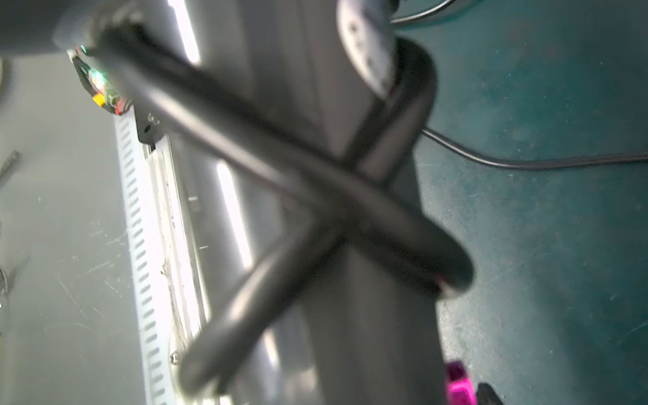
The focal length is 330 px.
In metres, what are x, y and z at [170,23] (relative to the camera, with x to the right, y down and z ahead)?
(-0.021, -0.023, 0.053)

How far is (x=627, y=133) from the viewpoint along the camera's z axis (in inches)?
5.66

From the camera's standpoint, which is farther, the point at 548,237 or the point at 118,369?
the point at 118,369

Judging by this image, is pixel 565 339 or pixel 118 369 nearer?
pixel 565 339

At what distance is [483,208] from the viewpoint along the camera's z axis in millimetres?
181

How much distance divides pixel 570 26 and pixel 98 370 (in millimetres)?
493

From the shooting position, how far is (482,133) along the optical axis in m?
0.189

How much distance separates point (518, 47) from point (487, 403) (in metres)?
0.189

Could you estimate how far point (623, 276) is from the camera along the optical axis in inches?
5.33

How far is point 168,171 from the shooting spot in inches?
14.82

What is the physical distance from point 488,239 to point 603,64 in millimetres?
107

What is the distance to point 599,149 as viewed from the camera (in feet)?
0.492

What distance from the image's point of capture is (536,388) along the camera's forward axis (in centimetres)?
15.0

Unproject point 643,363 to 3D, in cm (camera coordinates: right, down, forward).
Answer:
(14.7, 7.0, 12.6)

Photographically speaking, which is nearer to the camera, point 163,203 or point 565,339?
point 565,339

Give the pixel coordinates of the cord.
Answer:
(294, 174)

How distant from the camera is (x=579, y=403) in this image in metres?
0.138

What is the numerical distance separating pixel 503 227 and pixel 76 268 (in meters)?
0.474
